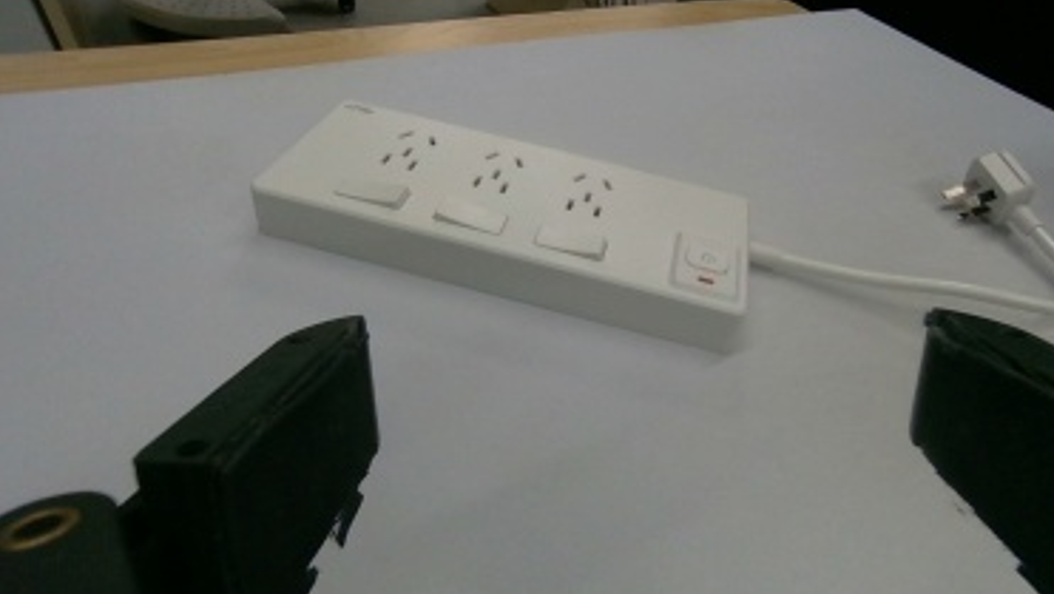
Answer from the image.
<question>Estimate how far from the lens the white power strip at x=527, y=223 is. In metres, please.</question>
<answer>0.266</answer>
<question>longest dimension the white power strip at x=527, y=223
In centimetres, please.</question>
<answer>21.0</answer>
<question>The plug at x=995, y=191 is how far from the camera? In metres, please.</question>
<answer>0.356</answer>
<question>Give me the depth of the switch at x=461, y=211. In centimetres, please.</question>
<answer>26.3</answer>
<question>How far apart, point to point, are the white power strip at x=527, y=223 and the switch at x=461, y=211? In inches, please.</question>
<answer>1.1</answer>
